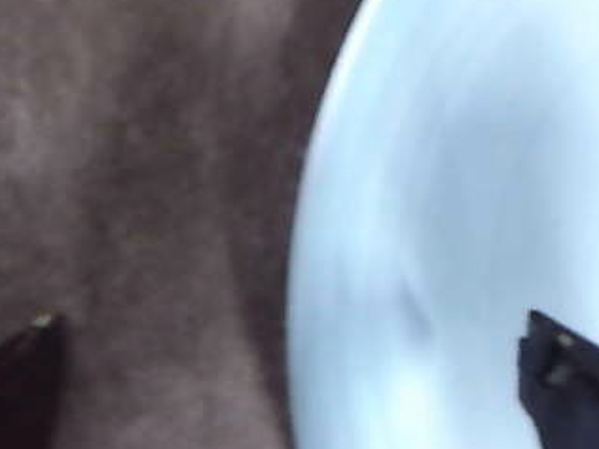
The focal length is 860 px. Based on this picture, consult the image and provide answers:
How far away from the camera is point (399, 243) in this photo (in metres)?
0.14

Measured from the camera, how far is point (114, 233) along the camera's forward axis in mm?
135

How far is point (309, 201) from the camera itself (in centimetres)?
13.4

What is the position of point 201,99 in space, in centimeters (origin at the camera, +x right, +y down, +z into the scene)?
(-1.6, -2.0, 13.8)

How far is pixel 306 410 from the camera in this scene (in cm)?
13.6

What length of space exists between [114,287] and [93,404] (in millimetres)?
18

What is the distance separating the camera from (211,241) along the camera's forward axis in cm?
13.8

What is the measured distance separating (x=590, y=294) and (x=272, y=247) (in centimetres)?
5.6

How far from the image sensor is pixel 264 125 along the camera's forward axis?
0.14 meters

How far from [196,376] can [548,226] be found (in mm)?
64

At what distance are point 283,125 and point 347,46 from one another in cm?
1.8

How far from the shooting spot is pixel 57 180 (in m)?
0.13

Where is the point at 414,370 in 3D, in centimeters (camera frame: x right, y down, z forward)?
(1.9, 2.4, 14.2)

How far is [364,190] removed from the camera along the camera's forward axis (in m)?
0.14

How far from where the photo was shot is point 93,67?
0.441 ft

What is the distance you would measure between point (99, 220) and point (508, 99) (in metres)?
0.07

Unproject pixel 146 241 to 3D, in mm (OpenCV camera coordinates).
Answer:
(-24, 3, 136)

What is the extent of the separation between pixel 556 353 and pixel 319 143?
0.05m
